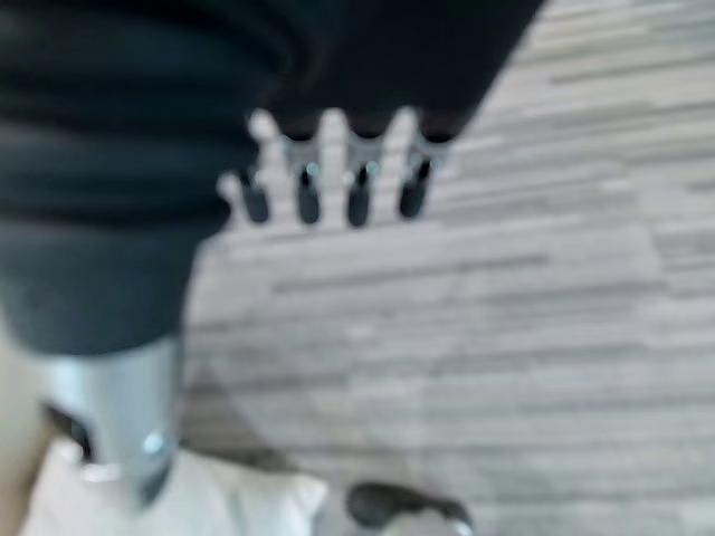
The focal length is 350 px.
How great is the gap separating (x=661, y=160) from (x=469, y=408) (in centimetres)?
62.8

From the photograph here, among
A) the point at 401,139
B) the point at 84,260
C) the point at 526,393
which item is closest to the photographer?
the point at 84,260

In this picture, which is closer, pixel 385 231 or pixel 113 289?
pixel 113 289

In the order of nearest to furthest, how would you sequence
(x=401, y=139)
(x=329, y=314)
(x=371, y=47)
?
(x=371, y=47)
(x=329, y=314)
(x=401, y=139)

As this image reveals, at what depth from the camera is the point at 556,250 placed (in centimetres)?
65.9

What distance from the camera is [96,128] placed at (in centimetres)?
7.2

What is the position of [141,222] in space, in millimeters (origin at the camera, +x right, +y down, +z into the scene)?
(-49, -15, 86)

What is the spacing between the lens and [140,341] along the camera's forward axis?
0.315 ft

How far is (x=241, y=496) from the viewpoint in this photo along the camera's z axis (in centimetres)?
48.9

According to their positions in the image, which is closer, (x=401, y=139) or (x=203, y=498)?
(x=203, y=498)

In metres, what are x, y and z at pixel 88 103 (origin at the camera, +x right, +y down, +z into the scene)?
(-0.048, -0.035, 0.068)

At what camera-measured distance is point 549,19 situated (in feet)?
2.981

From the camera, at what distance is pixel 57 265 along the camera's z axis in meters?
0.088

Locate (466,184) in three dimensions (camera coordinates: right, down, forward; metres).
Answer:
(0.266, -0.211, 0.747)

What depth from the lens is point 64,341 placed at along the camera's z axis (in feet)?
0.292

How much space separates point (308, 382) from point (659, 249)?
671 mm

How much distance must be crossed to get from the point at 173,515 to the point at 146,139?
499 millimetres

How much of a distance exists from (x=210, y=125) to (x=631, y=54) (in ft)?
3.759

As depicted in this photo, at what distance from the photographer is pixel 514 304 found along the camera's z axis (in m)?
0.631

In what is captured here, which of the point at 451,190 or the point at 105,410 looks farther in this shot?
the point at 451,190

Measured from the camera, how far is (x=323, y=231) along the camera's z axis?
0.760 m

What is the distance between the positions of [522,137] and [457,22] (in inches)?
33.39

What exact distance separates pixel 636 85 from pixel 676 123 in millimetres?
128
